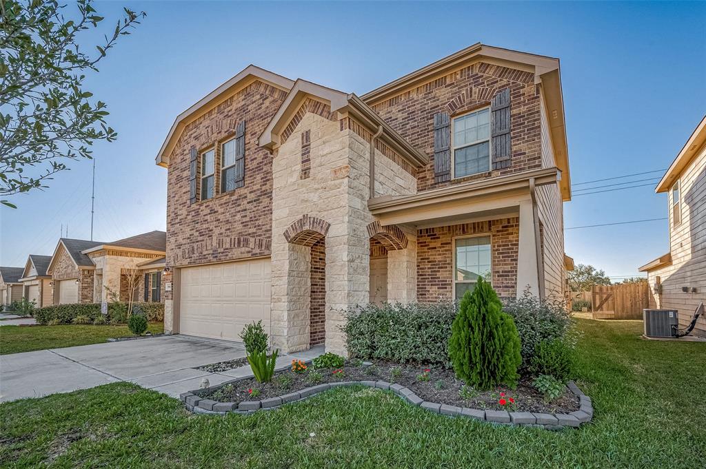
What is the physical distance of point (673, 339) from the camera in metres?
9.82

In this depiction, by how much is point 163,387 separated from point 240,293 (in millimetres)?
4142

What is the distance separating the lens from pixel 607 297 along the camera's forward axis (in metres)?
19.1

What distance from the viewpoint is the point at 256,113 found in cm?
927

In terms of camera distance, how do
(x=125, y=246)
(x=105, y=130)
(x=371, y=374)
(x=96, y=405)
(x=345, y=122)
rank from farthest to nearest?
(x=125, y=246)
(x=345, y=122)
(x=371, y=374)
(x=96, y=405)
(x=105, y=130)

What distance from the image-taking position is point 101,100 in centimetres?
258

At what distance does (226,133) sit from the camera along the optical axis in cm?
999

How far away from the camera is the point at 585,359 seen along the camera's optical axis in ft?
21.6

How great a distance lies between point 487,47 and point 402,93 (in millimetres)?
2303

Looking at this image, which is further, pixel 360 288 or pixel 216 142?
pixel 216 142

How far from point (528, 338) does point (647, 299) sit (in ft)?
61.0

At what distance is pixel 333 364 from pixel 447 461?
3.02 metres

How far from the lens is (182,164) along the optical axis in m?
11.2

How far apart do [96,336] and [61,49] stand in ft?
36.1

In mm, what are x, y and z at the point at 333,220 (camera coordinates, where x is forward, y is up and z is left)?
(6719, 261, 372)

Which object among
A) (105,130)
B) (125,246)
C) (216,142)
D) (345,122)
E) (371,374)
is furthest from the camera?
(125,246)

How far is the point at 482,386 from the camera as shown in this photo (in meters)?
4.19

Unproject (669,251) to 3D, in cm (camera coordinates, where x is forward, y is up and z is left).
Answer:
(1377, -67, -1228)

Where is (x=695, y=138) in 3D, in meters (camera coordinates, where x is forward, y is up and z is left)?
(9.62, 2.60, -9.28)

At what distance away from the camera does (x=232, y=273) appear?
9461mm

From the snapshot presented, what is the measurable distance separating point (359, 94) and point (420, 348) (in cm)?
818

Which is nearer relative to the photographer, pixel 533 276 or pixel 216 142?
pixel 533 276

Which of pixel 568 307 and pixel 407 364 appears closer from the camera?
pixel 407 364
